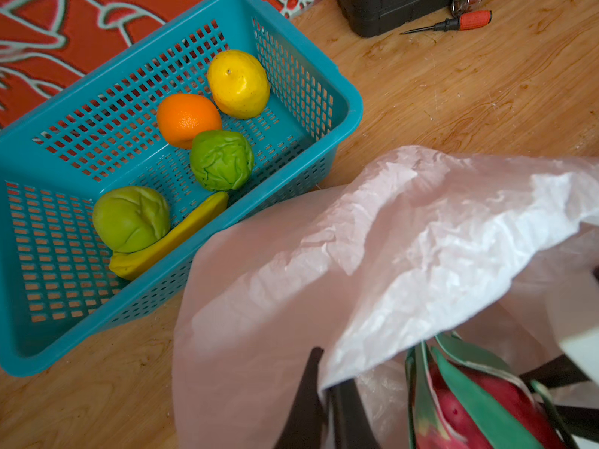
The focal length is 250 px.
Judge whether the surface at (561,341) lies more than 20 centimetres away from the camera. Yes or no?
no
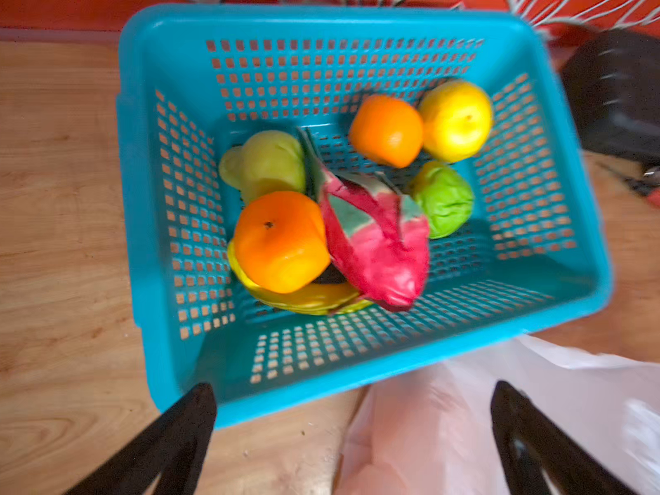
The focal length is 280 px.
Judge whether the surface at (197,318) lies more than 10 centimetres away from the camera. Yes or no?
yes
